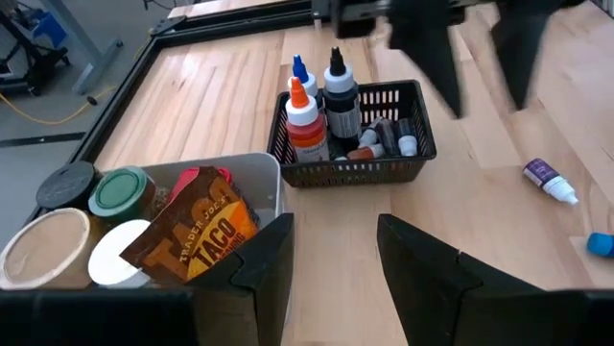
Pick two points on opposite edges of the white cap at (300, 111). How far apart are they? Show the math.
Physical size ≈ 2.6 cm
Edge pixels: (287, 114), (317, 108)
Size in the image = sqrt((317 - 287)^2 + (114 - 108)^2) = 31 px
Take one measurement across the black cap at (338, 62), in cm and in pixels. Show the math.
Physical size ≈ 2.3 cm
Edge pixels: (338, 47), (338, 75)
Size in the image = 75 - 47 = 28 px
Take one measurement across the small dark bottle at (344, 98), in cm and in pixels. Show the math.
Physical size ≈ 3.3 cm
Edge pixels: (324, 101), (358, 97)
Size in the image = sqrt((358 - 324)^2 + (101 - 97)^2) = 34 px
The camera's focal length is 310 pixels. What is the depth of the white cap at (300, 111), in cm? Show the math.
Depth = focal length * physical size / size in the image = 310 * 2.6 / 31 = 26.0 cm
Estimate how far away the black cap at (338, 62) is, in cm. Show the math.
Depth = focal length * physical size / size in the image = 310 * 2.3 / 28 = 25.5 cm
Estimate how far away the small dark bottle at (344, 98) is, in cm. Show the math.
Depth = focal length * physical size / size in the image = 310 * 3.3 / 34 = 30.1 cm
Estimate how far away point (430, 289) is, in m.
0.070
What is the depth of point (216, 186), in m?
0.209
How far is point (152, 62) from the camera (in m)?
0.564
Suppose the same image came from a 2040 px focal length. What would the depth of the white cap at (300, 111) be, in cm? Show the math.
Depth = focal length * physical size / size in the image = 2040 * 2.6 / 31 = 171.1 cm
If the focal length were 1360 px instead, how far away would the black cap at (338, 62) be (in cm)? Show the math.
Depth = focal length * physical size / size in the image = 1360 * 2.3 / 28 = 111.7 cm
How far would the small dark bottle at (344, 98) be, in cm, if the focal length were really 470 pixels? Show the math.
Depth = focal length * physical size / size in the image = 470 * 3.3 / 34 = 45.6 cm
